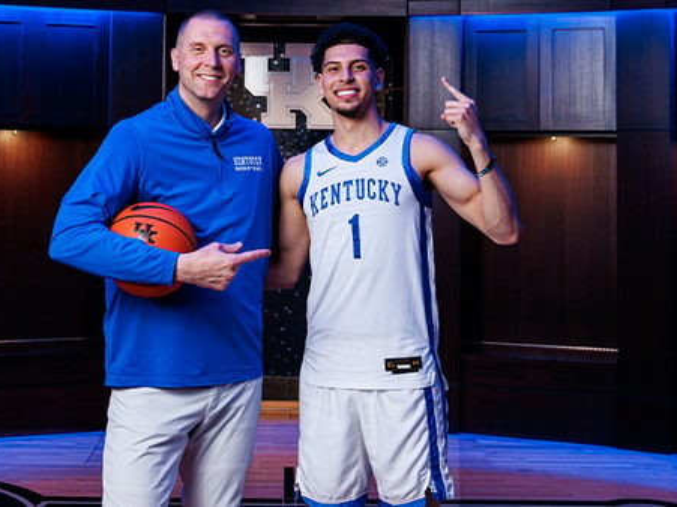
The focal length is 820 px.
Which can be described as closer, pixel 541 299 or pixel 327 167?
pixel 327 167

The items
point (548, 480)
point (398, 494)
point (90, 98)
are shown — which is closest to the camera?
point (398, 494)

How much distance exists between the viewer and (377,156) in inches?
80.2

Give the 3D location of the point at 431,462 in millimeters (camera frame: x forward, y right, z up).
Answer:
(1960, 220, -497)

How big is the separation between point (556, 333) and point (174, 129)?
3670 millimetres

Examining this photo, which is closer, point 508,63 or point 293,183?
point 293,183

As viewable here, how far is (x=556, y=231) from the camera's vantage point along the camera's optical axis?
501 cm

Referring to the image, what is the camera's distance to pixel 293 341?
5.18 meters

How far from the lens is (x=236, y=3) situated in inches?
188

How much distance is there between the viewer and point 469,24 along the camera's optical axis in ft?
16.0

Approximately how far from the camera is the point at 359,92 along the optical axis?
2017 mm

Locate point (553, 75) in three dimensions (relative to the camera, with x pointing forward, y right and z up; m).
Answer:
(4.76, 1.23, 1.02)

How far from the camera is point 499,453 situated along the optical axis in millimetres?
4339

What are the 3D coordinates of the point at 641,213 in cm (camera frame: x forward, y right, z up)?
(449, 163, 21)

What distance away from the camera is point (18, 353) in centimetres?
460

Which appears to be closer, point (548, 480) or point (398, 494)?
point (398, 494)

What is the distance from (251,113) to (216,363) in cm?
349

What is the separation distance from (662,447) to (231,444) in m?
3.21

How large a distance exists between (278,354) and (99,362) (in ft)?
3.62

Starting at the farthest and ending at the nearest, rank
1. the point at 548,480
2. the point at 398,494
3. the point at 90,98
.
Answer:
the point at 90,98
the point at 548,480
the point at 398,494

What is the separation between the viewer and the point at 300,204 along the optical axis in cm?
210

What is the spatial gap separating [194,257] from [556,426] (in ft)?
11.7

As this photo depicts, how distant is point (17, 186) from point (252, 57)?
1640 millimetres
